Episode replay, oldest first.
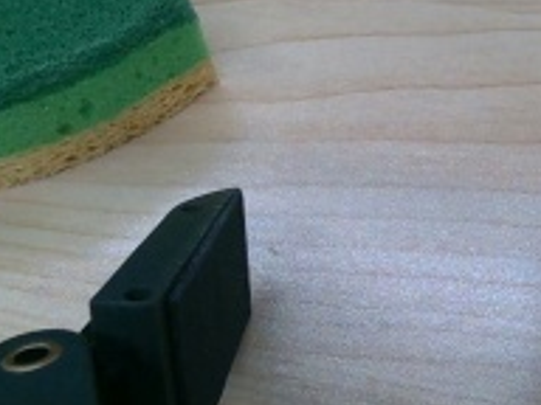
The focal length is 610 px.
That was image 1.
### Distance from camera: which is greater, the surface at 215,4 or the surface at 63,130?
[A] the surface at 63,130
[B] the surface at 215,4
[B] the surface at 215,4

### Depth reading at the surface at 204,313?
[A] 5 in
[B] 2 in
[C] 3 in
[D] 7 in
[C] 3 in

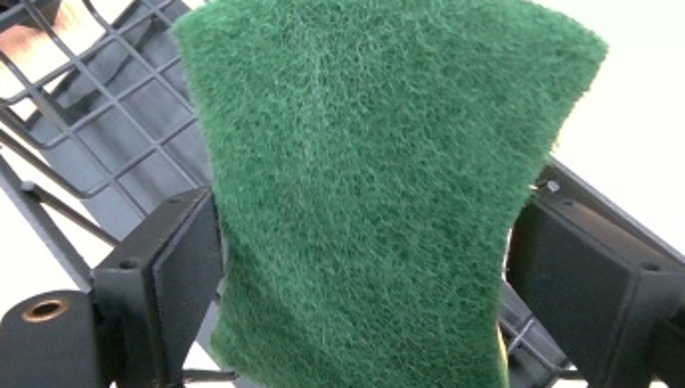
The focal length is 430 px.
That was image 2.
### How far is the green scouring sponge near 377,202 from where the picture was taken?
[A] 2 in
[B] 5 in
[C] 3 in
[C] 3 in

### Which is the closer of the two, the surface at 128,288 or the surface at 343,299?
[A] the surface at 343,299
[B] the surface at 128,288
[B] the surface at 128,288

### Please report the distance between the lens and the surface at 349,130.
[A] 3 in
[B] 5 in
[A] 3 in

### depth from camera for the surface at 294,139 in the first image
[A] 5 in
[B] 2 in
[A] 5 in

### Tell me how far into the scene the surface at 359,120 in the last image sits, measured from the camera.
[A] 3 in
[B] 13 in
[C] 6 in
[A] 3 in

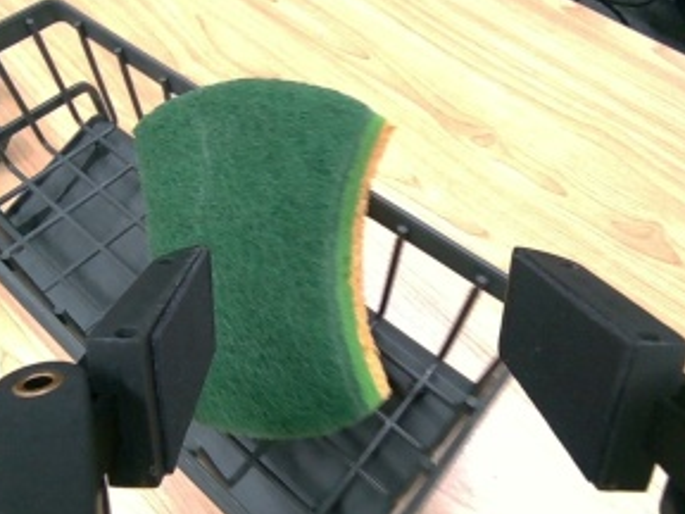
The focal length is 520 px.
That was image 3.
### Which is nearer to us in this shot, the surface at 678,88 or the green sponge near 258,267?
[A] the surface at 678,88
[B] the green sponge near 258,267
[B] the green sponge near 258,267

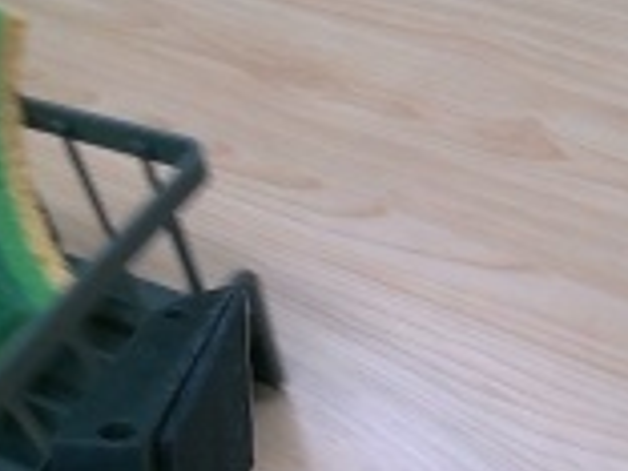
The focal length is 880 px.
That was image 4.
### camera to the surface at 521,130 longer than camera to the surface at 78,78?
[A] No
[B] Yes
[A] No

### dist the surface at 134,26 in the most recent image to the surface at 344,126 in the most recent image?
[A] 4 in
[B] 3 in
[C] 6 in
[C] 6 in

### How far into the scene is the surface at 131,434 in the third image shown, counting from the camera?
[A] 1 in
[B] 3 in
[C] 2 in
[B] 3 in

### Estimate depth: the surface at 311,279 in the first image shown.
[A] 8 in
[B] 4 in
[B] 4 in

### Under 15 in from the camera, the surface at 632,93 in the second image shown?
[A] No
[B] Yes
[B] Yes

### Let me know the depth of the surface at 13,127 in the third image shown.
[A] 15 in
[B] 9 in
[B] 9 in

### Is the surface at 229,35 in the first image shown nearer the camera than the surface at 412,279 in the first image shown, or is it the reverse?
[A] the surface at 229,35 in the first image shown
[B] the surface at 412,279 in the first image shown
[B] the surface at 412,279 in the first image shown

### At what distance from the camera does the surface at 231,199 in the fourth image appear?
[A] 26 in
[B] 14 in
[B] 14 in

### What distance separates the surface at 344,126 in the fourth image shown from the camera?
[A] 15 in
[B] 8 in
[A] 15 in

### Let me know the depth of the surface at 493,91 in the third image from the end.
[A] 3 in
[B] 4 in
[A] 3 in

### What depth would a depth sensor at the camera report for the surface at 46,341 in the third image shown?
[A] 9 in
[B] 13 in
[A] 9 in

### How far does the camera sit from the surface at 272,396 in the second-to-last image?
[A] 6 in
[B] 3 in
[A] 6 in

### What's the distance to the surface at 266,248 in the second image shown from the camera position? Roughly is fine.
3 in

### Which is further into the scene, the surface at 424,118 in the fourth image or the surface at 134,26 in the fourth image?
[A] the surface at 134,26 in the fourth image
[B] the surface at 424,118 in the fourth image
[A] the surface at 134,26 in the fourth image

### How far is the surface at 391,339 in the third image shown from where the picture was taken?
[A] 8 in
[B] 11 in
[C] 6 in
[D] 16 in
[A] 8 in

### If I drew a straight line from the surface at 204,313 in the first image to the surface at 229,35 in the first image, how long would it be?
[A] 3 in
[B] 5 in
[A] 3 in

